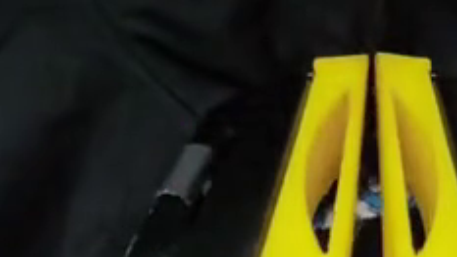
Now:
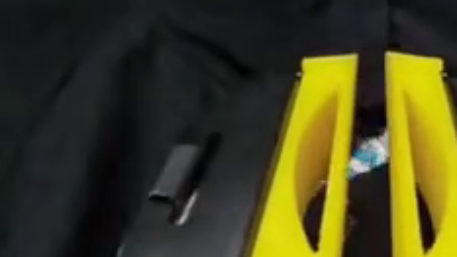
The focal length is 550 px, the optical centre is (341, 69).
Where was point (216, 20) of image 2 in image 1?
[243, 12]
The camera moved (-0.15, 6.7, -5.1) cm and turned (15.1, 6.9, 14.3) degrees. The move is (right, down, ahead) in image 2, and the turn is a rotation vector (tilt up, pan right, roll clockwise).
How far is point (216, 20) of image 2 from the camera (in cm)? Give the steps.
Match in image 1: (243, 12)
Lens distortion: small
Without the rotation = (243, 12) rotated by (-15.1, -6.9, -14.3) degrees = (178, 193)
Disparity in y = 193 - 20 = 173 px
Pixels from centre = 193 - 69 = 124 px
Depth = (focal length * move down - pixels from centre * move ahead) / disparity = (550 * 6.7 - 124 * (-5.1)) / 173 = (3685 - (-632.4)) / 173 = 4317.4 / 173 = 25.0 cm
